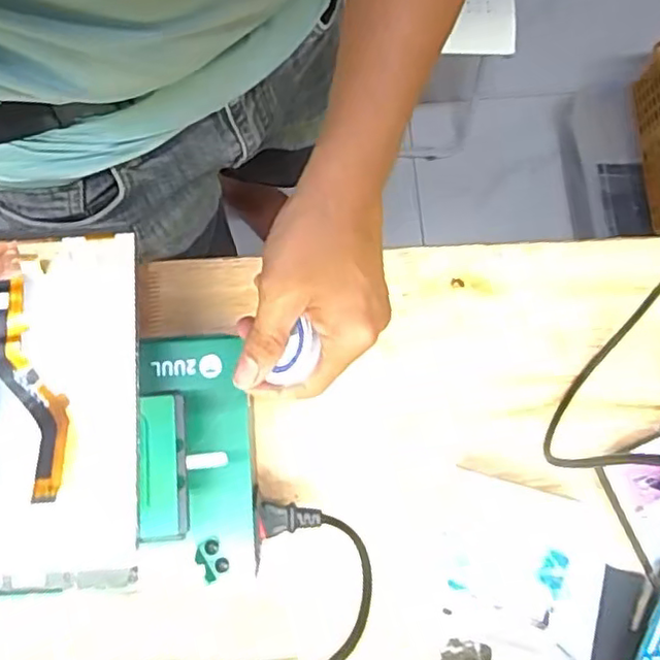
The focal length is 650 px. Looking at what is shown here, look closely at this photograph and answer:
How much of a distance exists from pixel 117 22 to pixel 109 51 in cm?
1.8

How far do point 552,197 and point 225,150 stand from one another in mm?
925

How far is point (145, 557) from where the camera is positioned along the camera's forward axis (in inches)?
14.36

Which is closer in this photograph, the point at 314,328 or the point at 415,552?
the point at 314,328

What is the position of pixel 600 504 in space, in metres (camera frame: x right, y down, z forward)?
(0.194, 0.122, 0.502)

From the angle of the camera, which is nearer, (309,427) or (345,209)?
(345,209)

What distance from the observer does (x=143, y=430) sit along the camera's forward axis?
14.58 inches

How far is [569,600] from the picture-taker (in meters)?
0.49

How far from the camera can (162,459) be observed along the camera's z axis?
0.37 meters

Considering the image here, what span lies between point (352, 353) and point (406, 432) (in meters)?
0.20

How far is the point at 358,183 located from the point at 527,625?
1.139 ft

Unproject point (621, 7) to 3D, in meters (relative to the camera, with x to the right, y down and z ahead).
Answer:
(0.606, -0.676, 1.300)

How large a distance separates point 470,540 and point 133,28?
0.41m

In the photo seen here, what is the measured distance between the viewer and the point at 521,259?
521mm

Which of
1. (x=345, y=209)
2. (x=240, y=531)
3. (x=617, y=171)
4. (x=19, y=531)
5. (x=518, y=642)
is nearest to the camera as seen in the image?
(x=345, y=209)

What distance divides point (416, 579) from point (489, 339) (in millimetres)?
183

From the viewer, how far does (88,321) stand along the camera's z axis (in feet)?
1.23

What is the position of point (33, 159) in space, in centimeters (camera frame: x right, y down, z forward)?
(-18.5, -10.7, 38.2)

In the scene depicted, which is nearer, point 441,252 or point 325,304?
point 325,304

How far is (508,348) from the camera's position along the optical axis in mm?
521

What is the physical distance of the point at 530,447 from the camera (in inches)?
20.11

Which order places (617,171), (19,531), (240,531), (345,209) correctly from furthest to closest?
(617,171) > (240,531) > (19,531) > (345,209)

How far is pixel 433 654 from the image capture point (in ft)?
1.60
